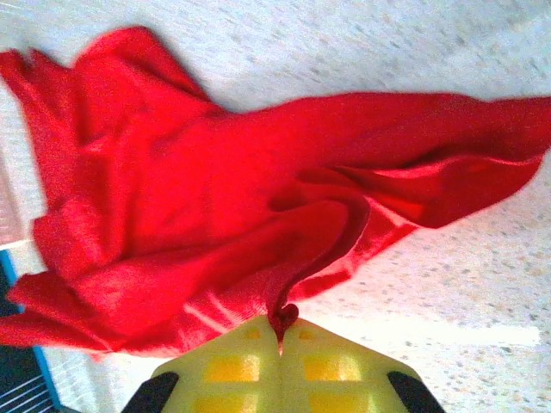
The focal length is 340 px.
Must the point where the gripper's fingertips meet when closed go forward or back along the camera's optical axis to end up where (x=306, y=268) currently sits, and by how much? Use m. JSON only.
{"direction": "forward", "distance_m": 0.122}

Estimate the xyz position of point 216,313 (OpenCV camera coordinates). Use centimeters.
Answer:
(-4.8, 8.3, 26.8)

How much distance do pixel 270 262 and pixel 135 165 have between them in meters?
0.165

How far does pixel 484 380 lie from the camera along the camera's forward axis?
18.1cm

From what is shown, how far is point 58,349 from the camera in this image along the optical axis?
2.037 feet

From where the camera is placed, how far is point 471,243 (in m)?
0.170

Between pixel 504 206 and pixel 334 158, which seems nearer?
pixel 504 206

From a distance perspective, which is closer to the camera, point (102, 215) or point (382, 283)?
point (382, 283)

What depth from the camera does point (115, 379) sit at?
0.485 meters

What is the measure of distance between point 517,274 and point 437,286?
3.8 cm

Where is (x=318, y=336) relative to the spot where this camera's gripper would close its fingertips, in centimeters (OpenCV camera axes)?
(0.8, -0.5, -1.6)

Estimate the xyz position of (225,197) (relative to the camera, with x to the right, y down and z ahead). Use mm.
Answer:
(-38, -9, 252)

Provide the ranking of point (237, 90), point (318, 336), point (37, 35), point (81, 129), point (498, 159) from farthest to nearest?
point (37, 35), point (81, 129), point (237, 90), point (498, 159), point (318, 336)

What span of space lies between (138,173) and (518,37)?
0.289 meters

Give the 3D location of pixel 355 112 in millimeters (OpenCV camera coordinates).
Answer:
(44, -54, 185)

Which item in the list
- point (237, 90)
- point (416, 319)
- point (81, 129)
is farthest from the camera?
point (81, 129)

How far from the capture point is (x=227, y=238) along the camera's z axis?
0.260 metres

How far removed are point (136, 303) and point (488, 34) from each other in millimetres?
351

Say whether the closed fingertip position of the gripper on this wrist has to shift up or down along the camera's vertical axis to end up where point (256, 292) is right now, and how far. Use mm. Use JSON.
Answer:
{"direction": "down", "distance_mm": 23}

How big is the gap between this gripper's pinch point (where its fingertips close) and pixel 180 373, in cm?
3.6

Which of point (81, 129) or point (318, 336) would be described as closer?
point (318, 336)

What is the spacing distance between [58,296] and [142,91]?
29.5 centimetres

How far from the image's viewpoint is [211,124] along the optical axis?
0.791 feet

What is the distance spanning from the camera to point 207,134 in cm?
24.6

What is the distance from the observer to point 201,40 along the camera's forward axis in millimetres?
247

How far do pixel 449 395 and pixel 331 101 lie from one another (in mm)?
183

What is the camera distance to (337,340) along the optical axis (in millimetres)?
75
